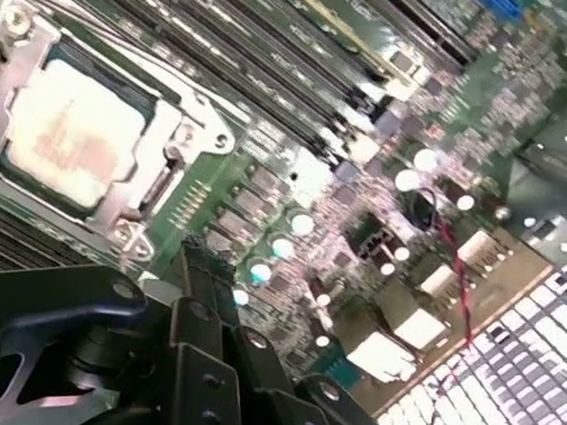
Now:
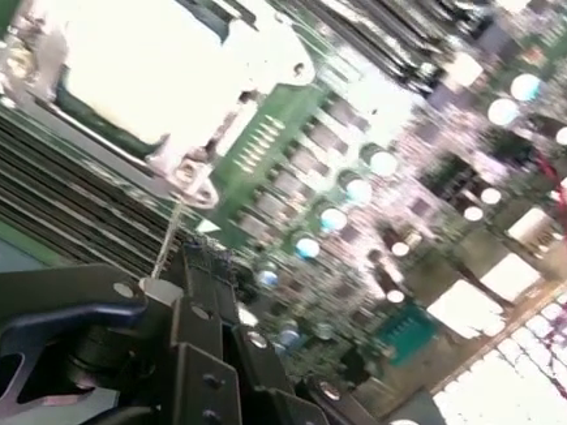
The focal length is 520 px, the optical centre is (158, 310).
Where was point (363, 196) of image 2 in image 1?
[285, 252]
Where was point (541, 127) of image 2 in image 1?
[446, 191]
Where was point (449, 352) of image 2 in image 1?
[372, 393]
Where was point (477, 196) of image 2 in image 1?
[391, 252]
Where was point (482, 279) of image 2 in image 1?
[396, 329]
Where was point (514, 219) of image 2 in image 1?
[428, 273]
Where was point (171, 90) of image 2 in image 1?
[104, 160]
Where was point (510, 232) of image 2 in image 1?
[422, 286]
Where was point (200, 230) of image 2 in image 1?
[140, 279]
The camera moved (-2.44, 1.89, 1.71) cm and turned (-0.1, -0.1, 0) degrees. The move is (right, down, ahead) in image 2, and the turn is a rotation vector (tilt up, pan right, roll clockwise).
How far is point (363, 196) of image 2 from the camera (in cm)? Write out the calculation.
In image 1: (285, 252)
Lens distortion: small
Corrected for the turn = (285, 252) rotated by (0.1, 0.1, 0) degrees = (286, 251)
Disparity in x = 286 - 363 = -77 px
Pixels from centre = 286 - 158 = 128 px
Depth = (focal length × move right - pixels from centre × move ahead) / disparity = (520 × (-2.44) - 128 × 1.71) / (-77) = (-1268.8 - 218.88) / (-77) = -1487.68 / (-77) = 19.3 cm
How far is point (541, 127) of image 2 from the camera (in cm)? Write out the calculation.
In image 1: (446, 191)
Lens distortion: too large to triangulate
Depth ≈ 18.3 cm
